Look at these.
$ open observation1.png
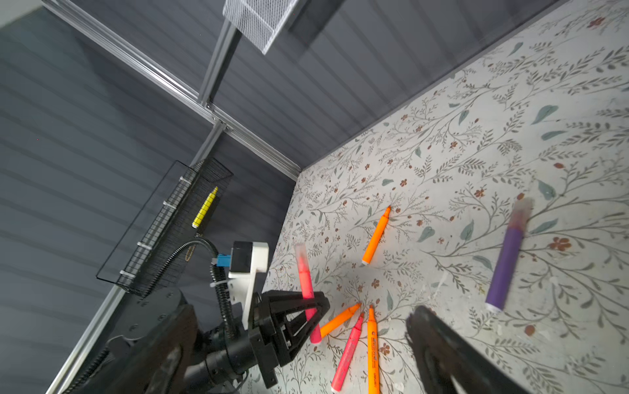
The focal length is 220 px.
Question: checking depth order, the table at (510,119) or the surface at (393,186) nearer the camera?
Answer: The table at (510,119).

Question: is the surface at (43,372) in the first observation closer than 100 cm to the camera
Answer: Yes.

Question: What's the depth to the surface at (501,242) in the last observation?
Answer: 28.4 cm.

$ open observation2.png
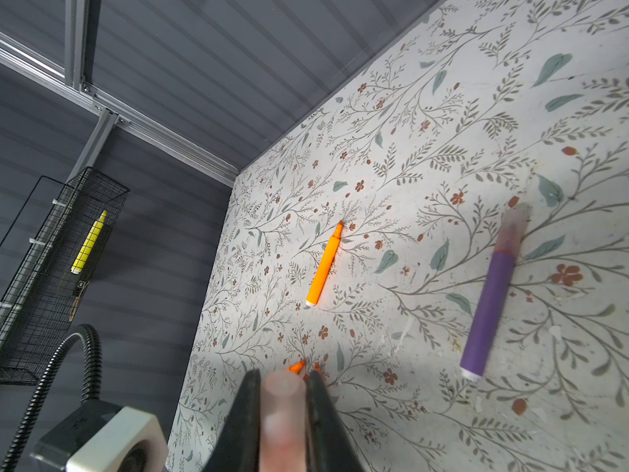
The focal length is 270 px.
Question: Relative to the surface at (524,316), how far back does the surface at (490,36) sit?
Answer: 10.5 cm.

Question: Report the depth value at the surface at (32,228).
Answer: 52.5 cm.

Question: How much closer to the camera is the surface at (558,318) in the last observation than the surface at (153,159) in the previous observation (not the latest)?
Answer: 48.8 cm.

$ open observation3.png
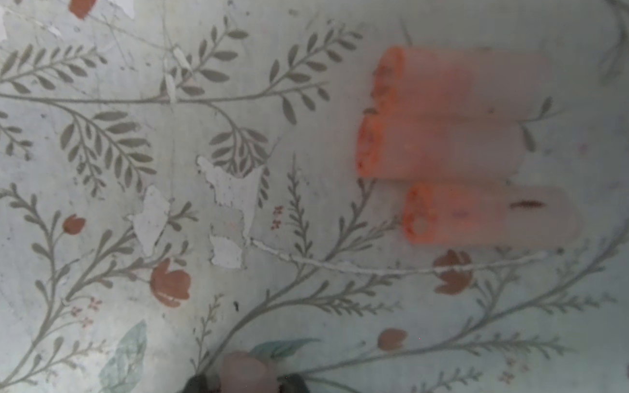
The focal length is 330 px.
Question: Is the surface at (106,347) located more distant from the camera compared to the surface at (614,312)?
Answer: No.

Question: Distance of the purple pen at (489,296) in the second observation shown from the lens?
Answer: 23.6 cm.

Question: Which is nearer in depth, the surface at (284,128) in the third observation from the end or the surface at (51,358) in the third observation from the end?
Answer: The surface at (51,358) in the third observation from the end.

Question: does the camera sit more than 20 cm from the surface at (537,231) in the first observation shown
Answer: Yes.

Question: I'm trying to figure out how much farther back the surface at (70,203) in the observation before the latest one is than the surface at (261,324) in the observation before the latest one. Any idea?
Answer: 8.9 cm.

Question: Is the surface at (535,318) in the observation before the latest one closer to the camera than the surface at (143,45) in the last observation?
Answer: No.

